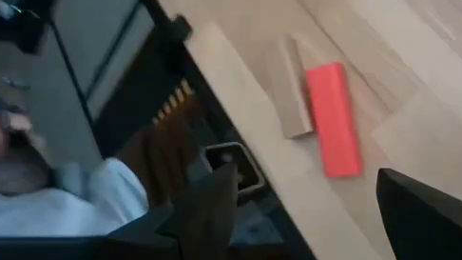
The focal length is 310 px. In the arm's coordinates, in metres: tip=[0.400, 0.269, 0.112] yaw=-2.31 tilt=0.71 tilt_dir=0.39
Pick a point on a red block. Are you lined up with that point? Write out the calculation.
Red block: pixel (333, 119)
Going straight down, the gripper lands at: (400, 140)
Error right in the image ~ -0.041 m
Error up in the image ~ 0.013 m
Image right, in the arm's axes = (cos(yaw), sin(yaw)) = (cos(-2.31), sin(-2.31)) = (-0.674, -0.739)
Image up, in the arm's axes = (-sin(yaw), cos(yaw)) = (0.739, -0.674)
Move = error right * image right + error up * image up = -0.041 * (-0.674, -0.739) + 0.013 * (0.739, -0.674) = (0.037, 0.022) m
Goal = tip + move = (0.400, 0.269) + (0.037, 0.022) = (0.437, 0.291) m
Distance to move = sqrt(0.037**2 + 0.022**2) = 0.043 m
Lined up (within 0.02 m)? 0.043 >= 0.02, so no
